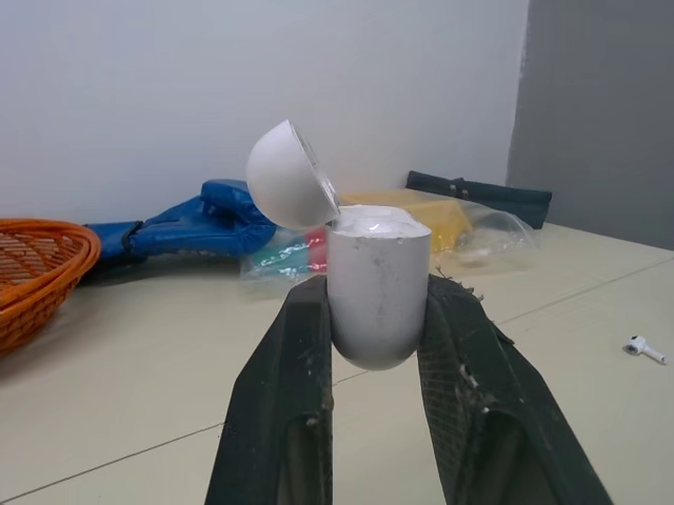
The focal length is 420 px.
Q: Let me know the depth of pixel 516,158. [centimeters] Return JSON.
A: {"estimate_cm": 94}
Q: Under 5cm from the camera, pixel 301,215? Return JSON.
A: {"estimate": false}
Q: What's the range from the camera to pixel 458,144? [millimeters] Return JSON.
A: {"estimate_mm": 851}
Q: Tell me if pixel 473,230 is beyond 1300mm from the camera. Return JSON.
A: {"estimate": false}
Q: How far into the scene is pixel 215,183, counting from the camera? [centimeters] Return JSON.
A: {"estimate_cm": 53}
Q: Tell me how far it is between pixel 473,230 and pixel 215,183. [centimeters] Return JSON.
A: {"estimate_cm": 36}
